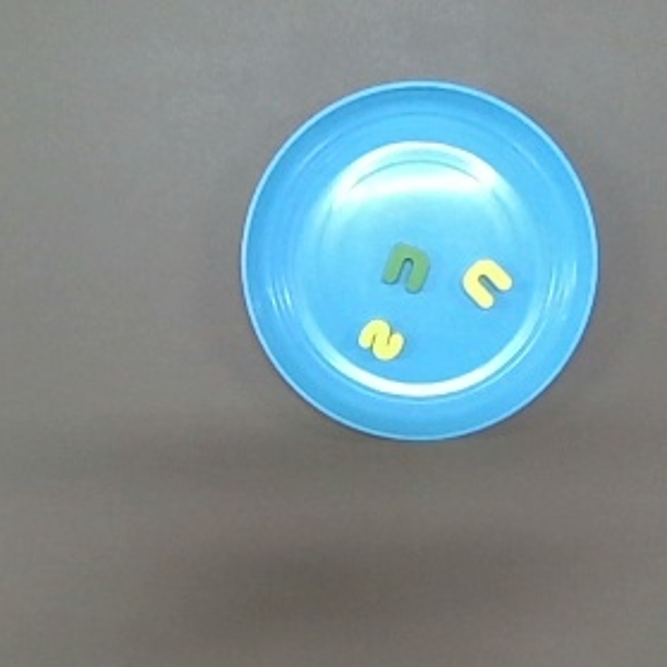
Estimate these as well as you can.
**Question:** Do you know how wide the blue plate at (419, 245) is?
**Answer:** 19.7 centimetres

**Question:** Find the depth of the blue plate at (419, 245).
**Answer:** 52.9 centimetres

